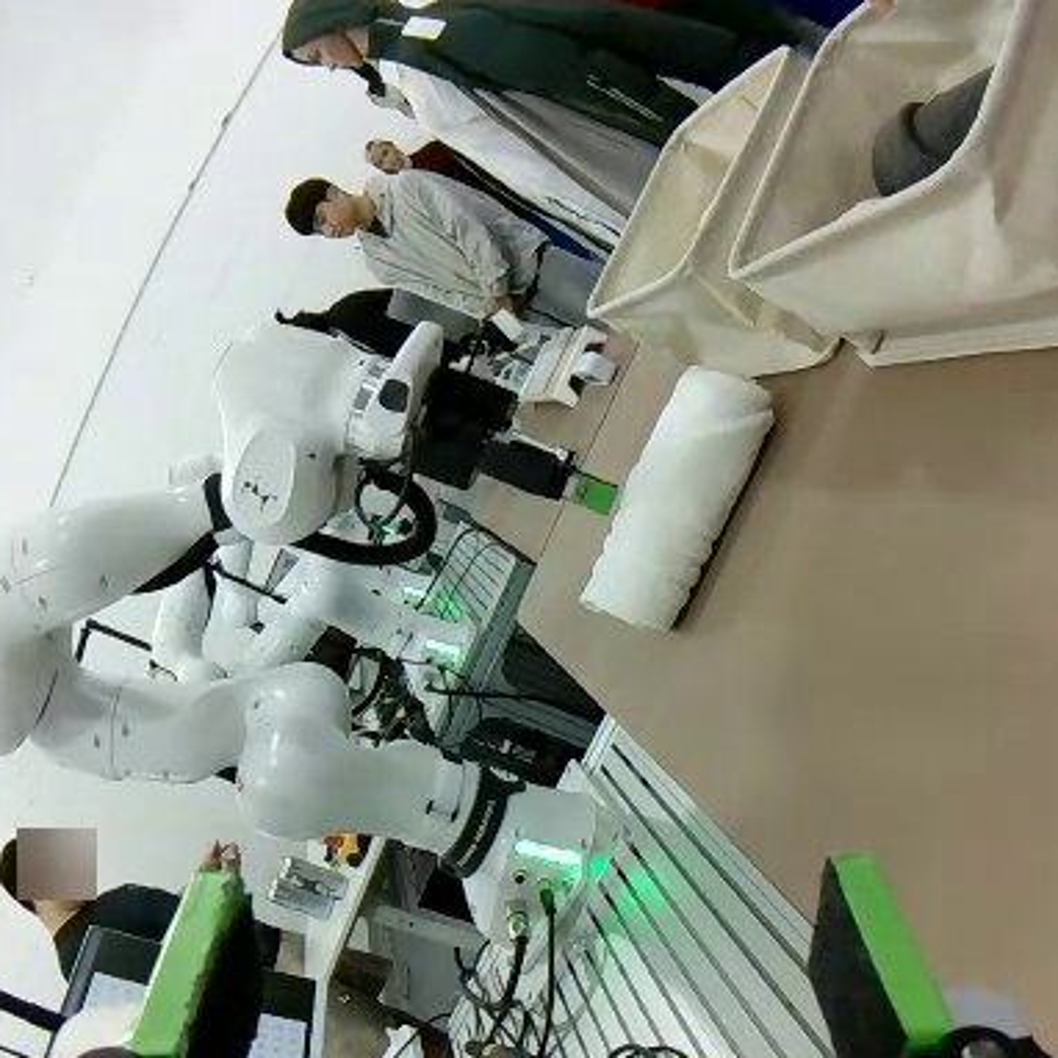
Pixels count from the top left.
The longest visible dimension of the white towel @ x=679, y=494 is 0.205 m.
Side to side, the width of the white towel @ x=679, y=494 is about 0.083 m.
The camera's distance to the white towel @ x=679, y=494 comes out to 0.738 m.
